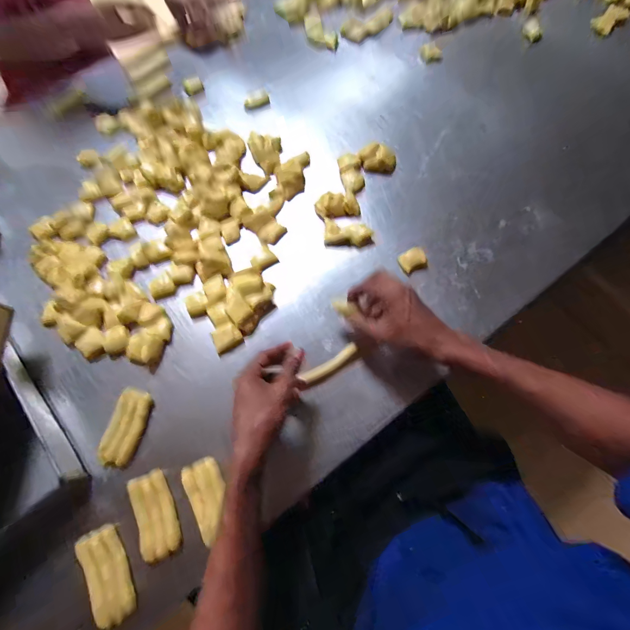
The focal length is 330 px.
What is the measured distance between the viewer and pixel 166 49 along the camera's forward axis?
793 millimetres

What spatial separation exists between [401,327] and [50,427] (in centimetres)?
48.8

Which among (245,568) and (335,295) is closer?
(245,568)

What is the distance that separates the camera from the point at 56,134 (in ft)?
2.394

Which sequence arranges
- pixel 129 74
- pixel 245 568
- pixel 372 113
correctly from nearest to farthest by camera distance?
pixel 245 568 → pixel 372 113 → pixel 129 74

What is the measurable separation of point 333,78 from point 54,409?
866 mm

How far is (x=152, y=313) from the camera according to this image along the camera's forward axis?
1.754ft

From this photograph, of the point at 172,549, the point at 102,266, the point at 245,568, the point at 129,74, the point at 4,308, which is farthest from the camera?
the point at 129,74

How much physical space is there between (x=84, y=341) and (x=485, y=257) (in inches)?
25.70

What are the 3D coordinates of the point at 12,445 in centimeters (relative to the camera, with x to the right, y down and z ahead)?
(-38.1, 16.4, 41.8)

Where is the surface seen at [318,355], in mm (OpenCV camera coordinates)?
(6, 63, 517)

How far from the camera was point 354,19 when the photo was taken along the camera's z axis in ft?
2.518

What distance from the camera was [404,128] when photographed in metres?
0.668

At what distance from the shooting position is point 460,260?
54.9cm

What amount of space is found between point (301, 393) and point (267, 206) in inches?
13.85

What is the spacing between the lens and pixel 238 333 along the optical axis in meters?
0.509

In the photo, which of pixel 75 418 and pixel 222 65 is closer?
pixel 75 418

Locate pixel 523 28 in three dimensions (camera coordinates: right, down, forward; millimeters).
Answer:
(504, -694, 802)

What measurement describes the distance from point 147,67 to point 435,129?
2.232 feet

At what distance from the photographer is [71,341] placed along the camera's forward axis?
1.697ft

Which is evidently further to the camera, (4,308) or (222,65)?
(222,65)

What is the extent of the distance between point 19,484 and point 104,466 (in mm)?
89

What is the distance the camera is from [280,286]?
547 millimetres
